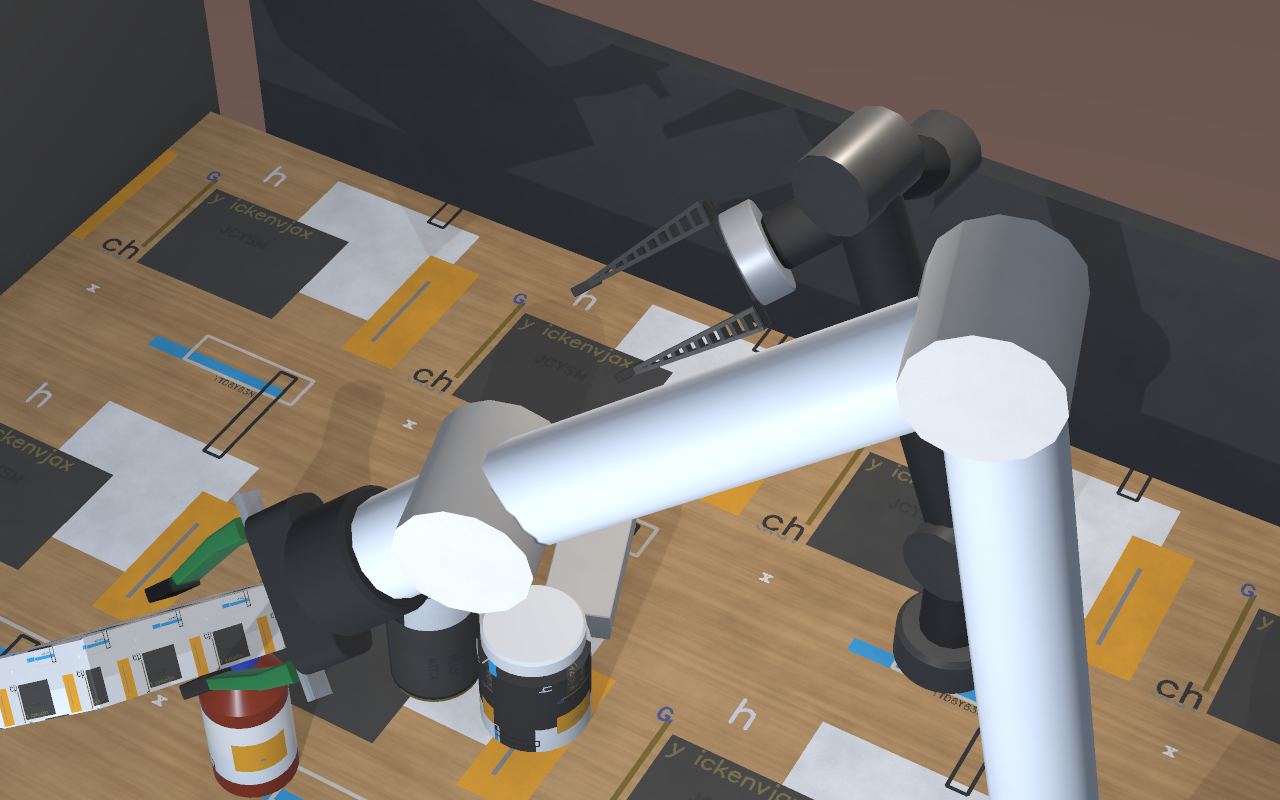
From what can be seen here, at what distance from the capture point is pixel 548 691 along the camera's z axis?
160.6 cm

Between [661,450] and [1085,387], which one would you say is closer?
[661,450]

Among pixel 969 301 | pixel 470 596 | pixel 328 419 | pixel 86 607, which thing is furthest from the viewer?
pixel 328 419

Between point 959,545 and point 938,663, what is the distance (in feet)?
1.85

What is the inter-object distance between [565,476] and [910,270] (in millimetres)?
424

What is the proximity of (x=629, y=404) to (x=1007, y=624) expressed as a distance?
0.21m

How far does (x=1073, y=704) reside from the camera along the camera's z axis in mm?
1187

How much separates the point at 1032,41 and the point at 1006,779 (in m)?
2.32

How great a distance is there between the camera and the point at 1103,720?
5.522 ft

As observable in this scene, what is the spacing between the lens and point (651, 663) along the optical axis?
171.6 cm

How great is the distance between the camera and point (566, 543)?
1.76 m

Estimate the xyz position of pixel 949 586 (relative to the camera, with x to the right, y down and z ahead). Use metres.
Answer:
(0.213, 0.128, 1.622)

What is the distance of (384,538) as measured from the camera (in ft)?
4.05

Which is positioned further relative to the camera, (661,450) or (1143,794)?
(1143,794)

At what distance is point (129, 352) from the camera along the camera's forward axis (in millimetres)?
1943

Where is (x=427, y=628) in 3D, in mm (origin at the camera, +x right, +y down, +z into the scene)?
(-146, 157, 1626)

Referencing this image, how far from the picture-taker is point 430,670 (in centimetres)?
165.9

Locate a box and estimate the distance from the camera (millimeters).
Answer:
[136,656], 1303 millimeters
